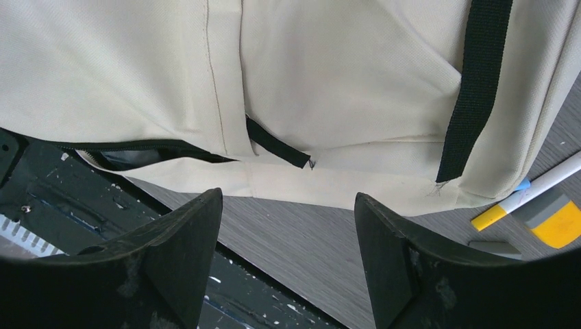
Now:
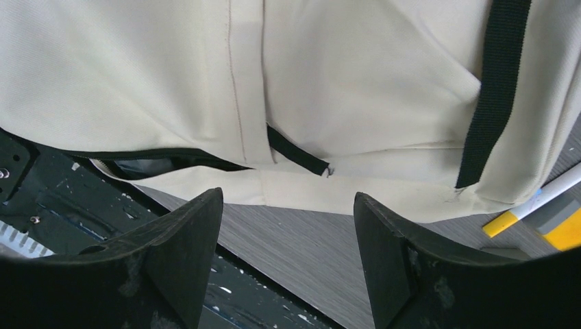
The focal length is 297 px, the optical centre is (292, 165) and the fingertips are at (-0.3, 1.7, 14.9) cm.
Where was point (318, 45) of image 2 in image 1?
[298, 36]
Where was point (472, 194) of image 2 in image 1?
[455, 188]
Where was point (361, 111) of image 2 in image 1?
[342, 103]
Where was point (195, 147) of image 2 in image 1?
[178, 138]
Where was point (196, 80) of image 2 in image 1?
[176, 71]
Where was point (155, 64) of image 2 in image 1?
[134, 55]
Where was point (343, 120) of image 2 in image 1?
[324, 112]
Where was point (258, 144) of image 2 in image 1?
[238, 136]
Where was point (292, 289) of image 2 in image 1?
[281, 279]
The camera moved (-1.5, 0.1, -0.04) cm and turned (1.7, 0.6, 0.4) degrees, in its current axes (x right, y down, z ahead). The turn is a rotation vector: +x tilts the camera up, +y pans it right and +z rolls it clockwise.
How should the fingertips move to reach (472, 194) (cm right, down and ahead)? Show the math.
Match in image 1: (455, 188)
Lens distortion: small
Without the rotation = (455, 188) rotated by (-1.7, -0.6, -0.4) degrees = (452, 196)
Shift in x = 452 − 472 = -20 px
Pixels from centre = 452 − 292 = 160 px
Depth = (focal length × move right − pixels from centre × move ahead) / shift = (297 × (-1.5) − 160 × (-0.04)) / (-20) = (-445.5 − (-6.4)) / (-20) = -439.1 / (-20) = 22.0 cm
Right of the camera ≈ 13.5 cm
Down from the camera ≈ 2.1 cm
From the fingertips = (right, down, depth) − fingertips = (13.5, 2.1, 22.0) − (-0.3, 1.7, 14.9) = (13.8, 0.4, 7.1) cm
Between the fingers? no
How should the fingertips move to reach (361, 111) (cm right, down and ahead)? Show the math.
Match in image 1: (342, 103)
Lens distortion: small
Without the rotation = (342, 103) rotated by (-1.7, -0.6, -0.4) degrees = (338, 112)
Shift in x = 338 − 361 = -23 px
Pixels from centre = 338 − 292 = 46 px
Depth = (focal length × move right − pixels from centre × move ahead) / shift = (297 × (-1.5) − 46 × (-0.04)) / (-23) = (-445.5 − (-1.84)) / (-23) = -443.66 / (-23) = 19.3 cm
Right of the camera = (x − centre x) × depth / focal length = (361 − 292) × 19.3 / 297 = 4.5 cm
Down from the camera = (y − centre y) × depth / focal length = (111 − 165) × 19.3 / 297 = -3.5 cm
From the fingertips = (right, down, depth) − fingertips = (4.5, -3.5, 19.3) − (-0.3, 1.7, 14.9) = (4.8, -5.2, 4.4) cm
Between the fingers? no
